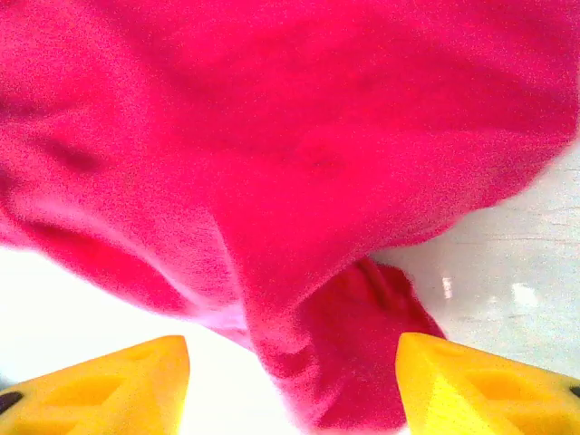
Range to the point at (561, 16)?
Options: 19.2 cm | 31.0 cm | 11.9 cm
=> 11.9 cm
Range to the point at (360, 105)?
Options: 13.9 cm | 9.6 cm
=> 13.9 cm
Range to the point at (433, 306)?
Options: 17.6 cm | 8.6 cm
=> 17.6 cm
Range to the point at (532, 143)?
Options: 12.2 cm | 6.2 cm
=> 12.2 cm
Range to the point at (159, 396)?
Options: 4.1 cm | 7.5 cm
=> 7.5 cm
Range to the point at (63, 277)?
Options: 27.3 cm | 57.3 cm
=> 27.3 cm
